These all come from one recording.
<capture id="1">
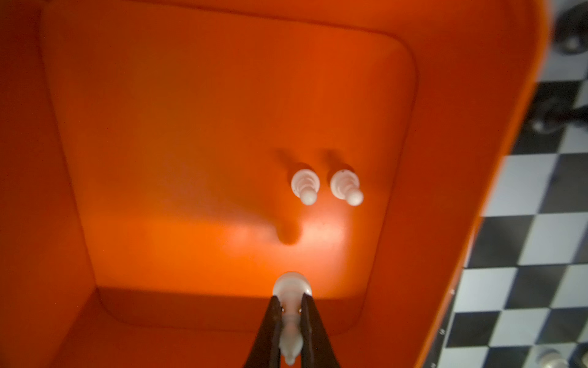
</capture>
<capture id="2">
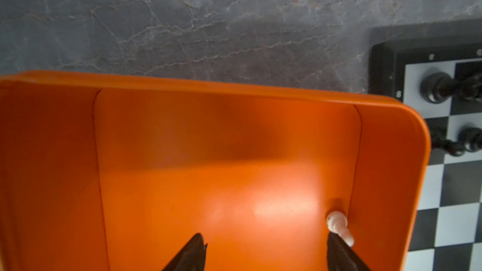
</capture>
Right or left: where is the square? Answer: right
